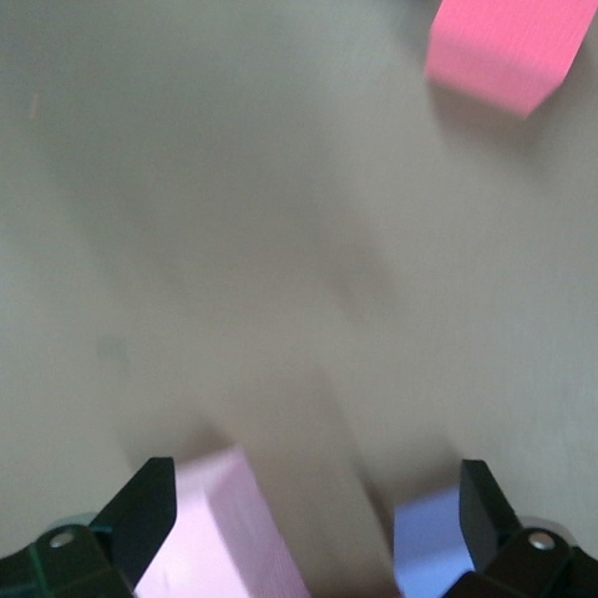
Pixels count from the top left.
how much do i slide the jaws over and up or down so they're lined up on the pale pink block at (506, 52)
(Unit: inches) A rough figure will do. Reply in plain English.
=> The planar move that aligns the end effector with the pale pink block at (506, 52) is 3 inches to the right and 6 inches up.
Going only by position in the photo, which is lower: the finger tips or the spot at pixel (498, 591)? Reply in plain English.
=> In the photo, the spot at pixel (498, 591) appears lower than the finger tips.
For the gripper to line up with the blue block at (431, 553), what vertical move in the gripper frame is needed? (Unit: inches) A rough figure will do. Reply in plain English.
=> In the wrist camera image, the vertical offset of the blue block at (431, 553) from the gripper's pointing line is 3 inches down.
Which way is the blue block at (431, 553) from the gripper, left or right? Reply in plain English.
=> With the gripper as reference, the blue block at (431, 553) sits to the right.
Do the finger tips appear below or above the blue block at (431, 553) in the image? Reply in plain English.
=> In the image, the finger tips are above the blue block at (431, 553).
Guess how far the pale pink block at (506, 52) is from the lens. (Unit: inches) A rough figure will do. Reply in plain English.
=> The photo places the pale pink block at (506, 52) at a depth of 8 inches.
